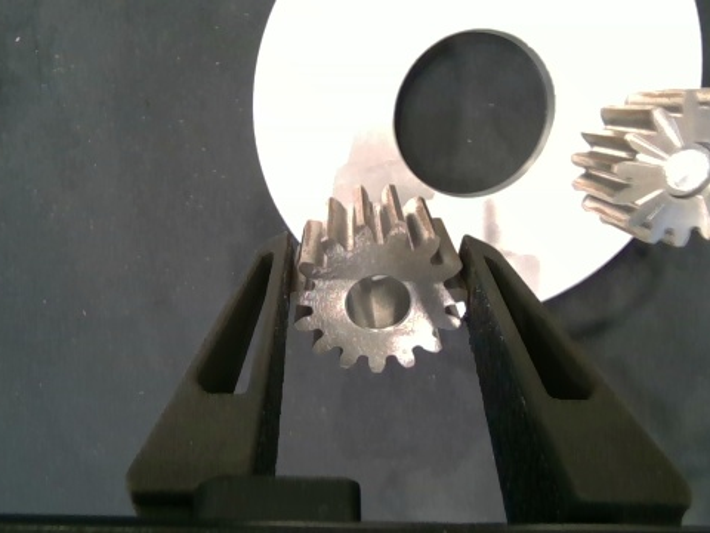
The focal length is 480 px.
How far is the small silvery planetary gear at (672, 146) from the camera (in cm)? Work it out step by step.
Actual size ≈ 4.2 cm
Endpoints: (670, 90), (677, 244)
Apparent size = sqrt((677 - 670)^2 + (244 - 90)^2) = 154 px
Distance = focal length * actual size / apparent size = 480 * 4.2 / 154 = 13.1 cm
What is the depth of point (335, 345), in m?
0.117
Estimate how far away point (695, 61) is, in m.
0.144
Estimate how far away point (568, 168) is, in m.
0.153
